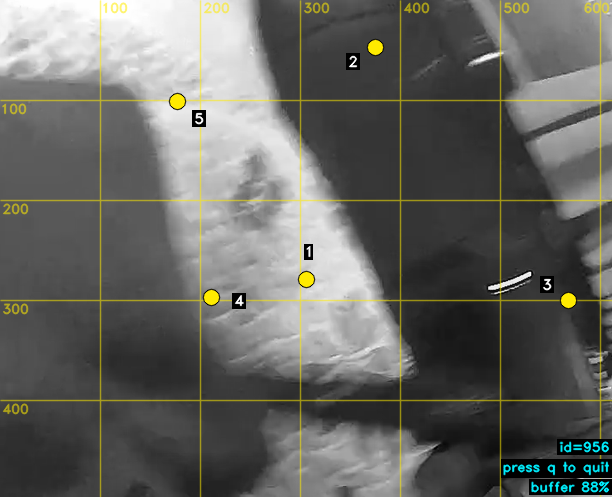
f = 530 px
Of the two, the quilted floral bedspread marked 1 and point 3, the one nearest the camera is the quilted floral bedspread marked 1.
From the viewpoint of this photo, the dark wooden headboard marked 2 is 1016 millimeters away.
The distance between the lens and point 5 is 420 millimeters.
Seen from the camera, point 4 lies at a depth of 400 millimeters.
